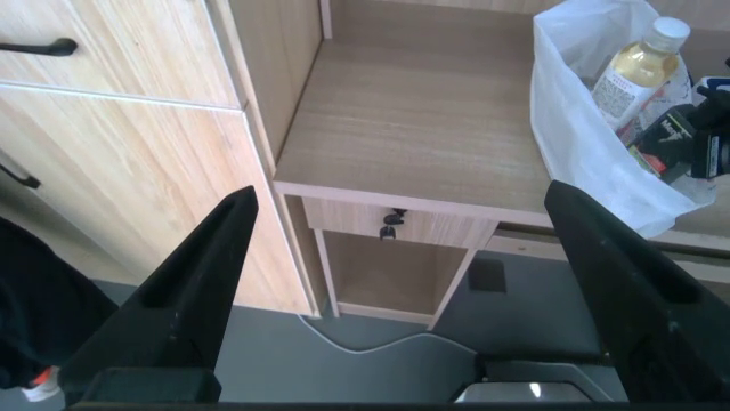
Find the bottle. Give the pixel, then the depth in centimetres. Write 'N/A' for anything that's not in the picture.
(639, 74), 43 cm

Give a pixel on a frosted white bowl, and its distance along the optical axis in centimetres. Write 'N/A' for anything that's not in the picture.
N/A

